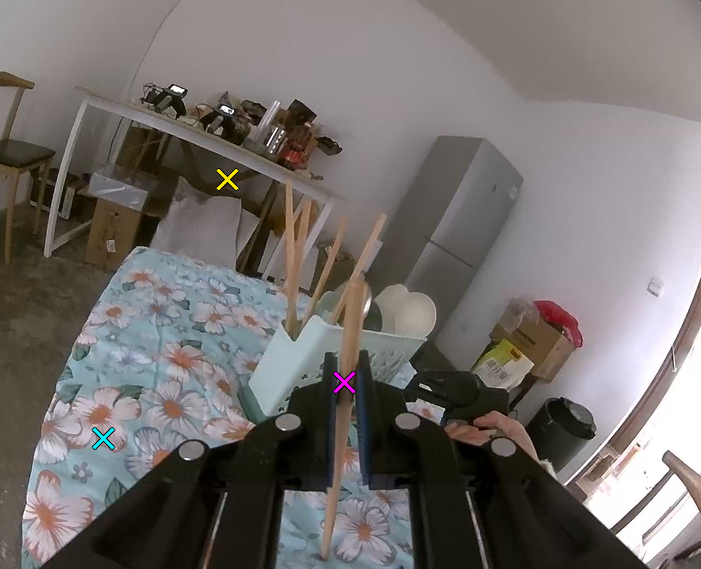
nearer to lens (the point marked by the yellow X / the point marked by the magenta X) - The point marked by the magenta X
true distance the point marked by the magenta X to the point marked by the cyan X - 0.21 meters
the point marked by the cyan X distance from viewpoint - 0.15 meters
